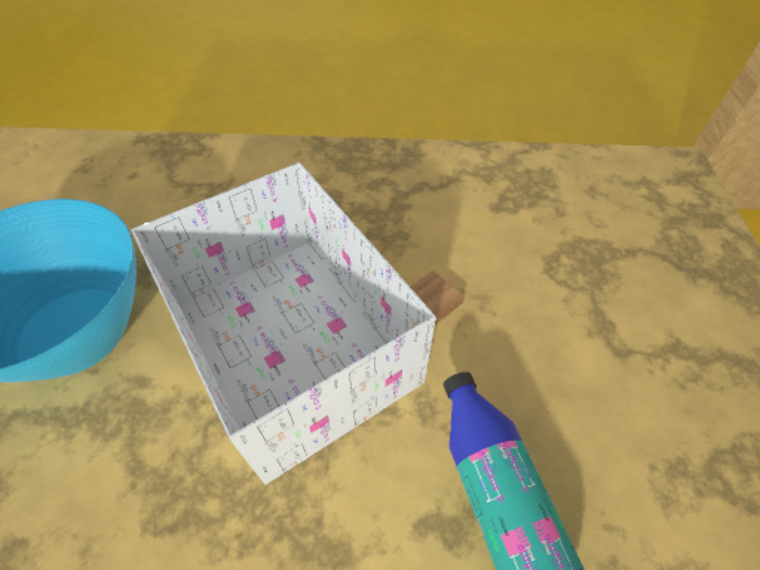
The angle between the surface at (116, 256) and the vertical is 27°.
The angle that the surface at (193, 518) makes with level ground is 0°.
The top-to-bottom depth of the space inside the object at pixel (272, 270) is 12.5 cm.
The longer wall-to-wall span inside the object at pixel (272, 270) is 24.0 cm.
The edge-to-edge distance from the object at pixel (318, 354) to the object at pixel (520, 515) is 2.1 cm.
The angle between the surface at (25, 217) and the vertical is 16°.
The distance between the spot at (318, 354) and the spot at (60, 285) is 32.4 cm.
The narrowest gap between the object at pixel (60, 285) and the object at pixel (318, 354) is 0.8 cm.
